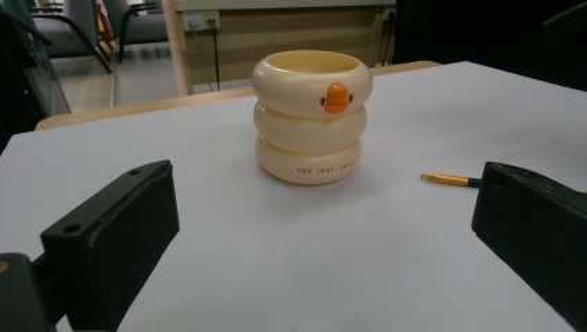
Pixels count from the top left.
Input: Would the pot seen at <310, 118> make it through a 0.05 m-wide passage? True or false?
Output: false
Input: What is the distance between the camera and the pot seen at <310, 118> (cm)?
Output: approximately 23.3 cm
